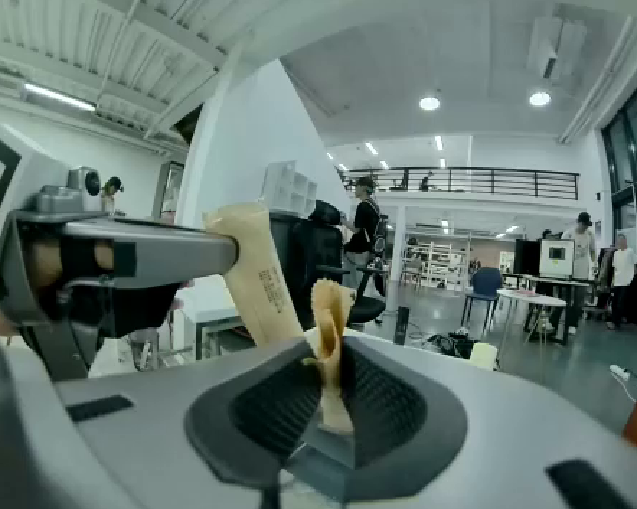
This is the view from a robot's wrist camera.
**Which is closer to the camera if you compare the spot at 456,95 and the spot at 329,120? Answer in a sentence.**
Comparing the spot at 456,95 with the spot at 329,120, the nearer to the camera is the spot at 456,95.

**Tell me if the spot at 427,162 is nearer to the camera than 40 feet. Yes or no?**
yes

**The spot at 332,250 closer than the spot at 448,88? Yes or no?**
yes

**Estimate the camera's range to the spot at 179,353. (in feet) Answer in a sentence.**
From the lens, the spot at 179,353 is about 5.0 feet away.

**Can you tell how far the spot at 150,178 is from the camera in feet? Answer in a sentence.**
From the lens, the spot at 150,178 is about 12.8 feet away.

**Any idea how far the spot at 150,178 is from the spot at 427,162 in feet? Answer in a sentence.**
The segment joining the spot at 150,178 and the spot at 427,162 has a length of 27.8 feet.

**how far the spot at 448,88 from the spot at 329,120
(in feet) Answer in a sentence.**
The estimated distance from the spot at 329,120 to the spot at 448,88 is 13.2 feet.

